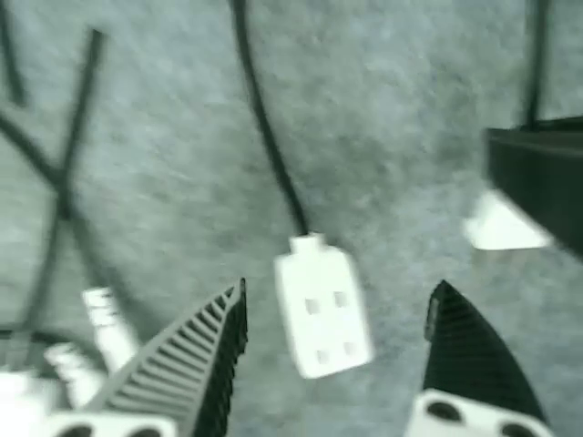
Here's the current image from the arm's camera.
Is pixel [478, 352] further away from the camera than pixel [302, 303]?
=> no
Distance of the white outlet socket at pixel [323, 305] from the lens? Use cm. Just the number.
=> 17.2
Estimate the distance that separates pixel [203, 370] and the white outlet socket at pixel [323, 305]. Use cm. Just the number.
=> 9.4
